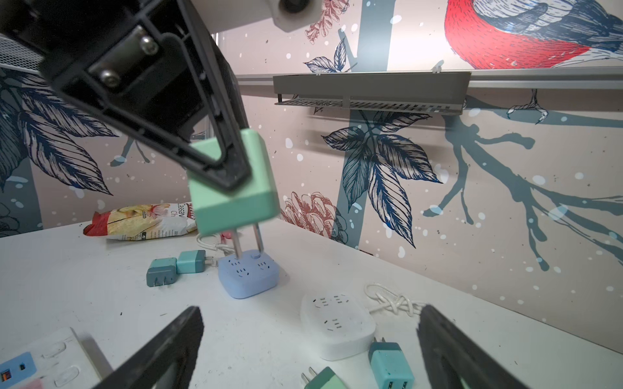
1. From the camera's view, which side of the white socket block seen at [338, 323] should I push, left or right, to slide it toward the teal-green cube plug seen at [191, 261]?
Right.
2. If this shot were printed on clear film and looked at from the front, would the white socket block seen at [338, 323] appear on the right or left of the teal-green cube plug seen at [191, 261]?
Right.
